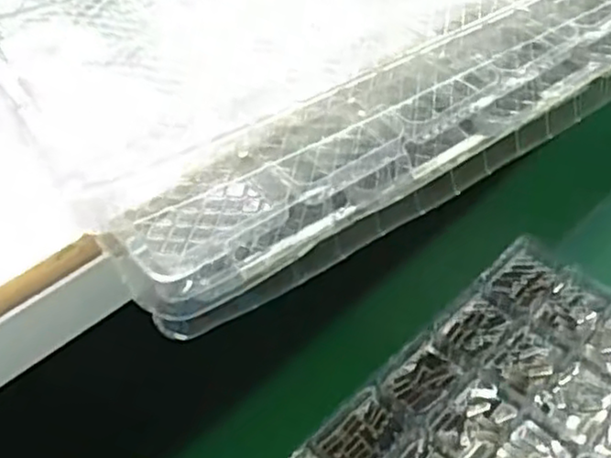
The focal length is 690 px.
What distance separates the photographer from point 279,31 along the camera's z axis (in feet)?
1.392

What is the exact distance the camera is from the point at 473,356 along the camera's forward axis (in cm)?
79.5

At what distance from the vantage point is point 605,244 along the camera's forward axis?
3.181ft

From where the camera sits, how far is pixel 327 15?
0.432 m

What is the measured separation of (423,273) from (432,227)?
0.067 m

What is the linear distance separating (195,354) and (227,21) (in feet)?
1.468

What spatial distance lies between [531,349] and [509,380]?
1.95 inches

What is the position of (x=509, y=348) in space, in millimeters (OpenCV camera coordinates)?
(241, 139, 798)

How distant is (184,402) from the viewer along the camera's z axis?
31.02 inches

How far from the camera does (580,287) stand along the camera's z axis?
2.763 ft

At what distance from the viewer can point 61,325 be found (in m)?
0.392

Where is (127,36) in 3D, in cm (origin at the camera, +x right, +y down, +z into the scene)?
(-10.6, -11.9, 43.4)

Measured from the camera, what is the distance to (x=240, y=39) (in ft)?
1.380

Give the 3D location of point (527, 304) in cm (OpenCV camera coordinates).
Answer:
(27.5, 9.2, 83.3)

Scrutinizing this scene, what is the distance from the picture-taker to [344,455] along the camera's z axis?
0.738 m
